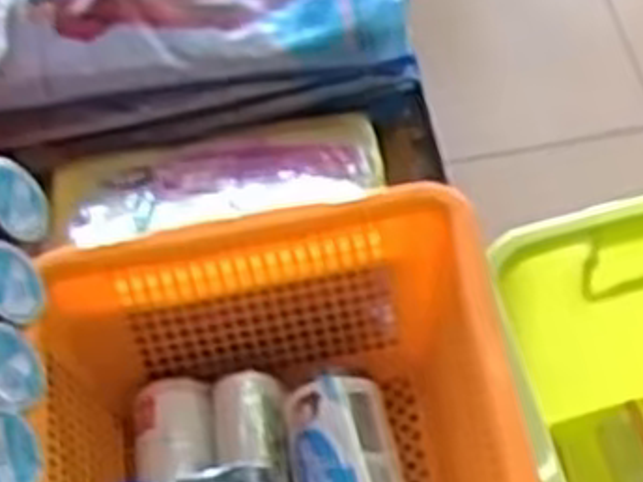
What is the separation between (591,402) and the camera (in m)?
1.286

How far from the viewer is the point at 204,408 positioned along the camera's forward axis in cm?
84.6

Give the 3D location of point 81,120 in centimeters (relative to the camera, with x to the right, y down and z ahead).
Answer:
(-17.2, -8.7, 96.3)

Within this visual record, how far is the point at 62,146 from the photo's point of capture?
970 mm

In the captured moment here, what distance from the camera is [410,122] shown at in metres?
1.032

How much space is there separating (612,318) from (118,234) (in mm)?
540

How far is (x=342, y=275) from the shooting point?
83.0cm

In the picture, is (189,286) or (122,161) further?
(122,161)

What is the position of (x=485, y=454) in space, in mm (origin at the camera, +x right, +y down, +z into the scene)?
(107, 141, 836)

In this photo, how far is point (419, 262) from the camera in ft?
2.672

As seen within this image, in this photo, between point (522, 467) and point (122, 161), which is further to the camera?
point (122, 161)

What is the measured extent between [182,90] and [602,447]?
57.5 centimetres

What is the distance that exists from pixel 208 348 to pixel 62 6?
28.9 centimetres

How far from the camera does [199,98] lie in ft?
3.144

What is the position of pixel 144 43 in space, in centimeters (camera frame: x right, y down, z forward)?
(-12.5, -14.1, 95.2)

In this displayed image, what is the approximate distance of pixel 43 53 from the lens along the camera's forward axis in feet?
3.143

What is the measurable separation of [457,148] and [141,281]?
4.100 ft

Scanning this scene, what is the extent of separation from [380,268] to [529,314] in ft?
1.302

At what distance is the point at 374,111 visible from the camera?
3.314 feet

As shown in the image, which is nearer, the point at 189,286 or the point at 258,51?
the point at 189,286

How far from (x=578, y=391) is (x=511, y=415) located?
0.459 m
